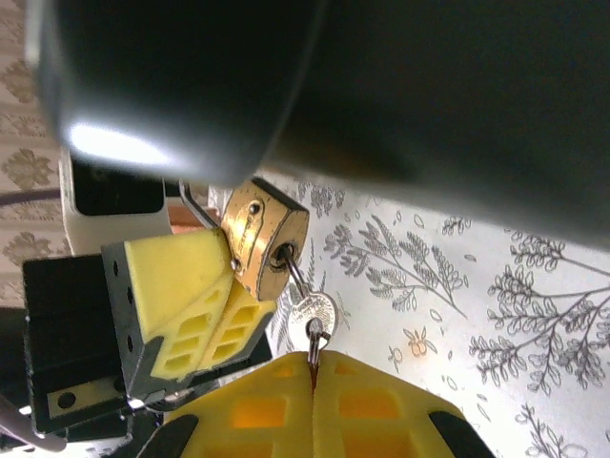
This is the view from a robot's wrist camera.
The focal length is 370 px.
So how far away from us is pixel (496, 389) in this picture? 113 mm
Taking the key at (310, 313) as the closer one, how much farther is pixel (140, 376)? 25 mm
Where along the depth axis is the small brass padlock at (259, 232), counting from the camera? 105 mm
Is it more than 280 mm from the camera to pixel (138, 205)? no
